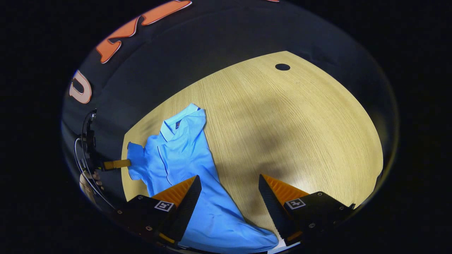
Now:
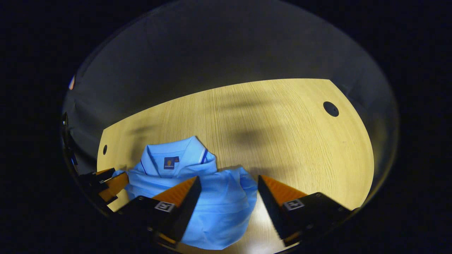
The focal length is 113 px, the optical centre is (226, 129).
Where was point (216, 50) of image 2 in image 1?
[191, 56]
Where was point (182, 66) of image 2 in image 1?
[175, 70]
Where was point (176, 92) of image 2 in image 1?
[176, 87]
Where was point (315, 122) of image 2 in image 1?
[267, 77]
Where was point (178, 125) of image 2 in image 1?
[182, 104]
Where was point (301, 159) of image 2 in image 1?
[257, 98]
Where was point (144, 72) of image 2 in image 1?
[153, 79]
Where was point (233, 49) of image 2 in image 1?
[200, 53]
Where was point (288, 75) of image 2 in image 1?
[246, 56]
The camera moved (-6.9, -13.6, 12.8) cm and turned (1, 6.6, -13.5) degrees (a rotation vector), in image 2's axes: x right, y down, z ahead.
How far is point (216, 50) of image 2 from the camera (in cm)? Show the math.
Same point in image 1: (191, 56)
Lens distortion: too large to triangulate
Estimated depth: about 18.4 cm
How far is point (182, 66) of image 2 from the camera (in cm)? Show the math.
Same point in image 1: (175, 70)
Lens distortion: too large to triangulate
Estimated depth: about 20.9 cm
